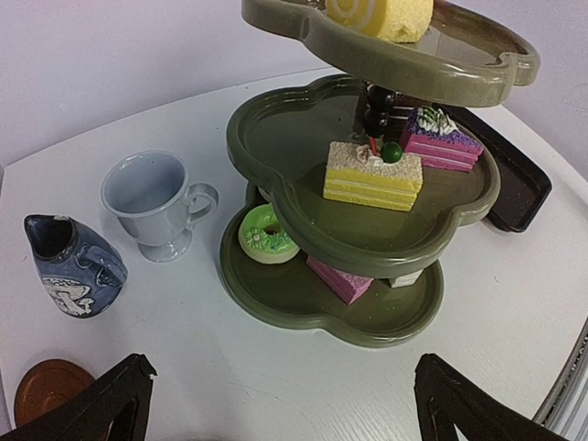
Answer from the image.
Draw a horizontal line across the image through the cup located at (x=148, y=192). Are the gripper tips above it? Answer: No.
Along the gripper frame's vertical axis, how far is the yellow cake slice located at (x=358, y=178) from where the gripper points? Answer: Up 2.4 centimeters.
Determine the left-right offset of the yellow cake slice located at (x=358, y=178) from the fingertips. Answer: Right 4.8 centimeters.
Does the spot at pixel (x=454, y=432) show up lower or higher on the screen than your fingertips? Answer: Lower.
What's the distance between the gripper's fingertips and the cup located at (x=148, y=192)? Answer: 27.8 centimeters.
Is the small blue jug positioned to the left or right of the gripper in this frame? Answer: Left.
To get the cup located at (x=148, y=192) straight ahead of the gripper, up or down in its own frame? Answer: Down.
